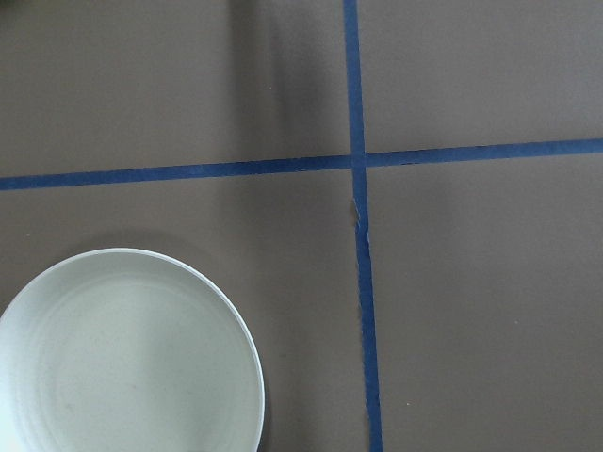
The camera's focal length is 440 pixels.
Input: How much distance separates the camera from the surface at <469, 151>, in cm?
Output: It's roughly 31.5 cm from the lens.
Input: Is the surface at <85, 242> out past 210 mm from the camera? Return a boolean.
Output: true
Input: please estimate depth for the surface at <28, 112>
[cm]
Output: Somewhere near 33.9 cm.
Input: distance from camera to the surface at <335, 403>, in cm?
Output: 31.6 cm.
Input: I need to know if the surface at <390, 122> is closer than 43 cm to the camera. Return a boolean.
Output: true
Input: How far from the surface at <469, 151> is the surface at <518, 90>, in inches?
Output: Roughly 2.2 in in a straight line.
